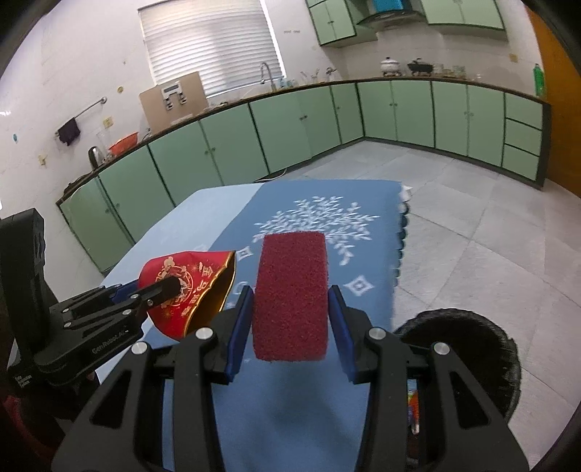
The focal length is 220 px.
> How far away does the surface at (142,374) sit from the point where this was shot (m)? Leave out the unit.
0.050
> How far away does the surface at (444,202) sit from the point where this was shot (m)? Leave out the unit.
1.122
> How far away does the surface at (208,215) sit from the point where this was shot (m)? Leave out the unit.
0.493
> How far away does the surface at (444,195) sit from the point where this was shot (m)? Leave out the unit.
1.169
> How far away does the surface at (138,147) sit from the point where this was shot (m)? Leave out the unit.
1.207
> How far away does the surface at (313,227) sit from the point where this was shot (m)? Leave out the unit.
0.357
